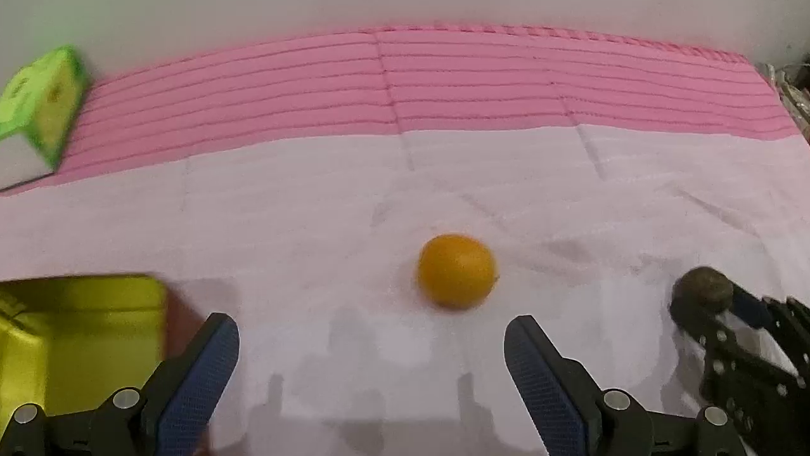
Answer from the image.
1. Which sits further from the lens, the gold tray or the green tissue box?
The green tissue box
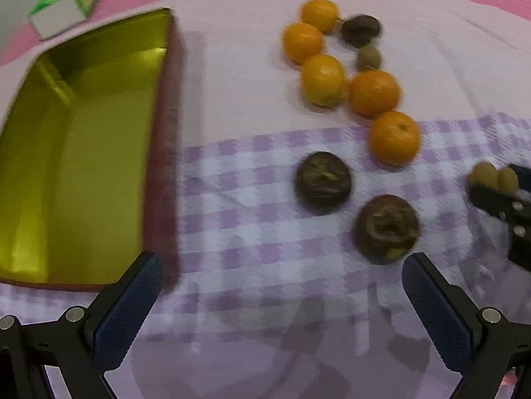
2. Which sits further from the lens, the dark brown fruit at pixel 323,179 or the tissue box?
The tissue box
